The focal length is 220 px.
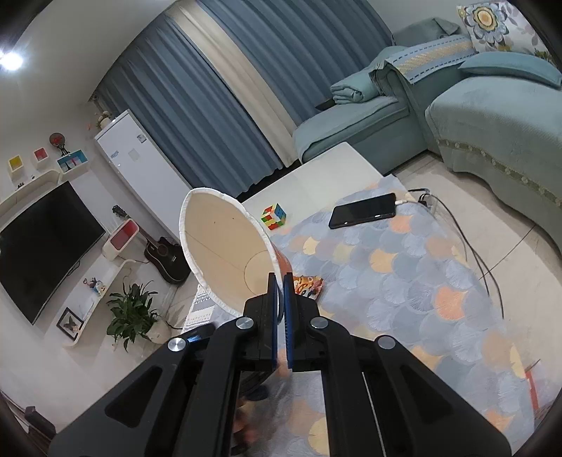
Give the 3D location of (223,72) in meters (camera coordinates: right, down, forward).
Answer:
(-0.558, -1.511, 1.648)

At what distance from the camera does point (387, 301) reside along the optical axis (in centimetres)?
27.9

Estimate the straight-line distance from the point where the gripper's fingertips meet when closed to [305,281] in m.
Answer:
0.287

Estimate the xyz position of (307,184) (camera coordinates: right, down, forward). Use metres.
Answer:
(0.100, -0.164, 0.801)

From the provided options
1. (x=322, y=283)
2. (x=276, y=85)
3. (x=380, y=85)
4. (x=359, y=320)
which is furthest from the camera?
(x=276, y=85)

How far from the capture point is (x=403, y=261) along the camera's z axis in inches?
12.25

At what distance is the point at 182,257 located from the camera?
2.017 metres

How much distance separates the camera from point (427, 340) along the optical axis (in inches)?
7.73

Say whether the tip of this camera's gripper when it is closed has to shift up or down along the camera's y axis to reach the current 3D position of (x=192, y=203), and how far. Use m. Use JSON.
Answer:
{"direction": "up", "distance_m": 0.054}

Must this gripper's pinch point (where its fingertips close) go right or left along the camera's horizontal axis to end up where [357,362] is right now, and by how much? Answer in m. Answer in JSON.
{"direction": "right", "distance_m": 0.023}

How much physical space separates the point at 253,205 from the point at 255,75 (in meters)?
1.530

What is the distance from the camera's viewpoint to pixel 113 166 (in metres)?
1.540

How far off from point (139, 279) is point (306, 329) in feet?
6.600

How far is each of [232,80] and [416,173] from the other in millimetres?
1797

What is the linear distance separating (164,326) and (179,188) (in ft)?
4.135

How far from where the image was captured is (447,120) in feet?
2.102

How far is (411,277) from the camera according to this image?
0.919ft

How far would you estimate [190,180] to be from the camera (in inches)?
86.03

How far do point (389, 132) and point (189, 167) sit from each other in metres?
1.945

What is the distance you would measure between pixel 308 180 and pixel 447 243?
24.78 inches

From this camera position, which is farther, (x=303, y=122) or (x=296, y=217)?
(x=303, y=122)

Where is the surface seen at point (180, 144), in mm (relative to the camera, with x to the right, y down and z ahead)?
(-1073, -893, 2008)

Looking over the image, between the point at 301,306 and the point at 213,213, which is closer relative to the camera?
the point at 301,306

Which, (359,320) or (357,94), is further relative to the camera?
(357,94)

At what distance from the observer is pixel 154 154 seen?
1.730m

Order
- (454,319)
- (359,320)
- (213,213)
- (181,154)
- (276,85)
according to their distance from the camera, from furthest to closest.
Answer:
(181,154)
(276,85)
(359,320)
(454,319)
(213,213)

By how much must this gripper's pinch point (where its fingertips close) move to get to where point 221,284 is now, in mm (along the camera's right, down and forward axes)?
(-42, 2, 12)
